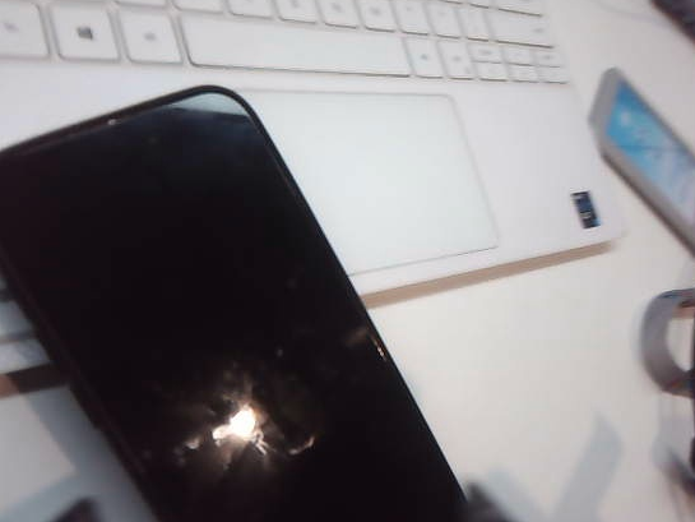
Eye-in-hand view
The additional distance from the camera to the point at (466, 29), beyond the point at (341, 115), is six centimetres.
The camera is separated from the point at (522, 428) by twenty-two centimetres.
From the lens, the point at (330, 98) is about twenty-one centimetres away.
